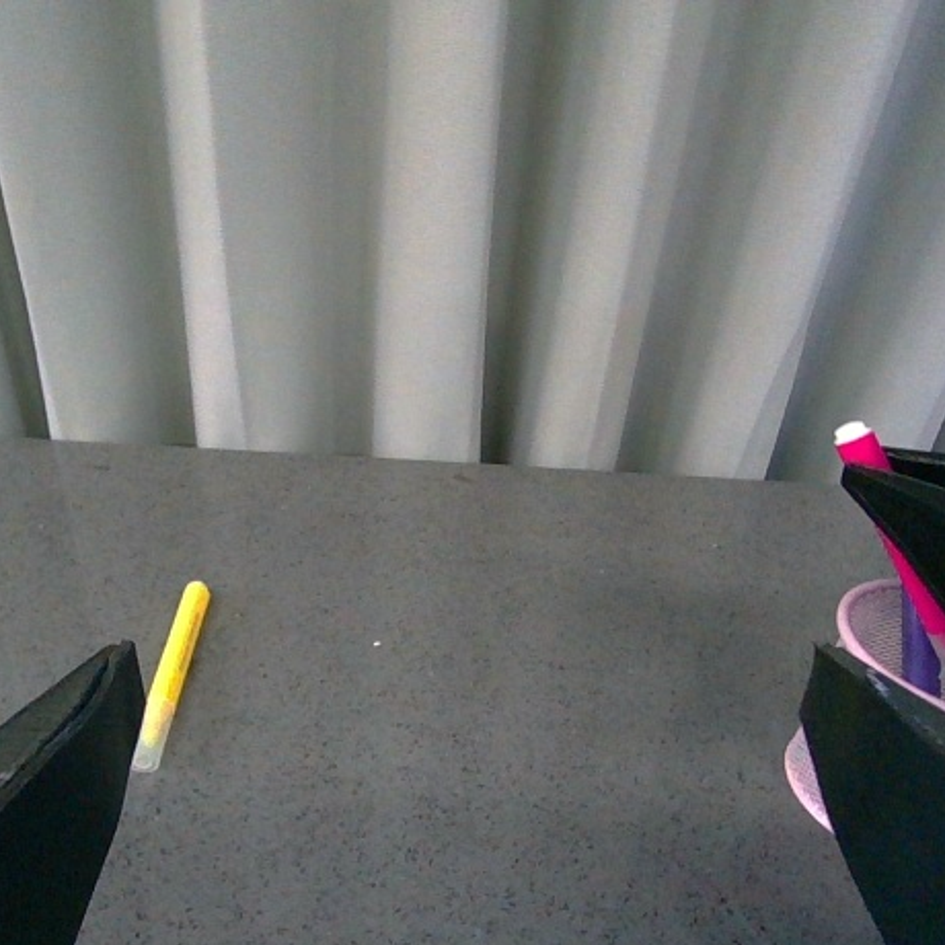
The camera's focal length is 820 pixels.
Say whether the pink pen @ x=857, y=442 is left of the gripper.

No

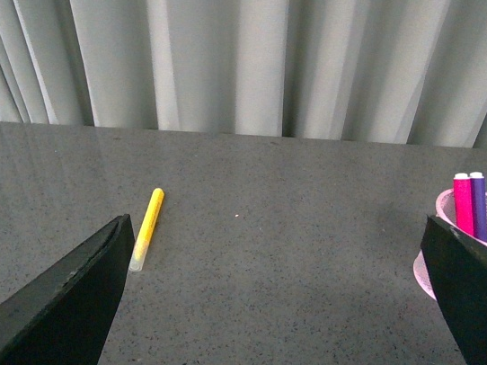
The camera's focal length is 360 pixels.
Say whether the purple pen @ x=478, y=181 is left of the gripper.

No

